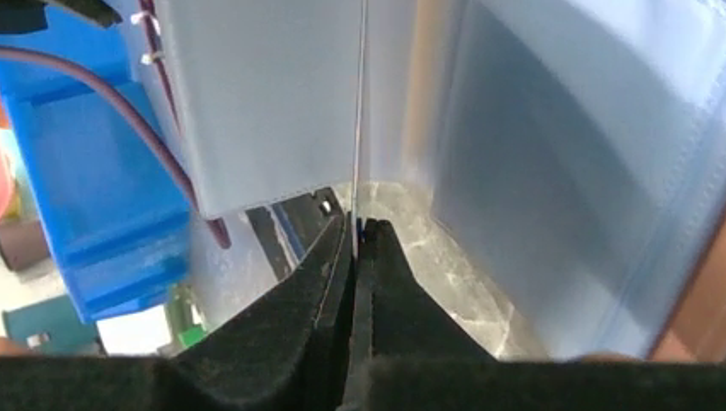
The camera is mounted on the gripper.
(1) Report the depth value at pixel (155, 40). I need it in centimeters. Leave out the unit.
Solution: 53.5
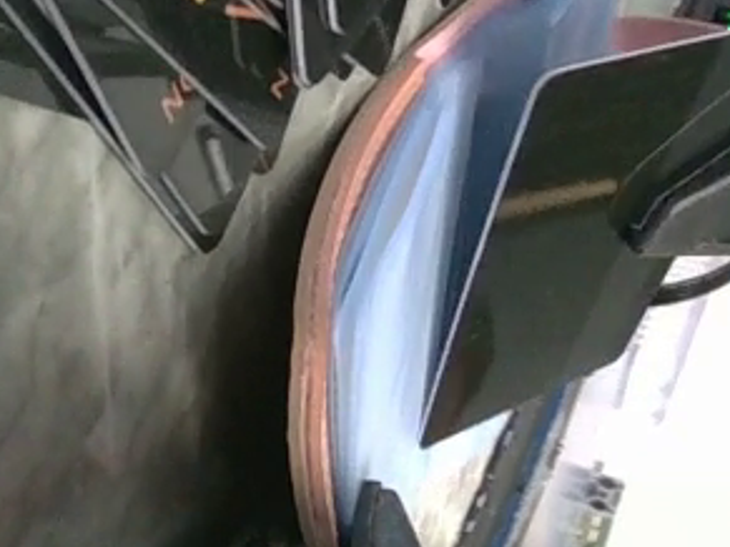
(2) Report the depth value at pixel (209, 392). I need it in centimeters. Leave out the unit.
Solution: 11.6
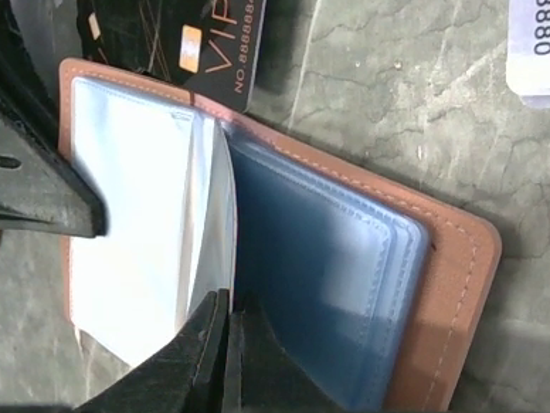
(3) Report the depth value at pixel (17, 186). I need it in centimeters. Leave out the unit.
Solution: 21.3
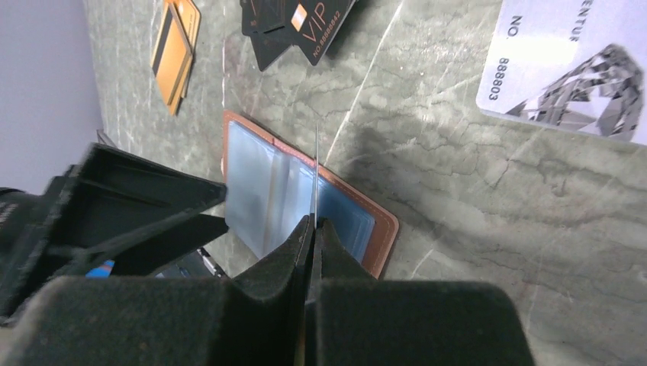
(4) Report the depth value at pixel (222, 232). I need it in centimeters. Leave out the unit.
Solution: 28.2
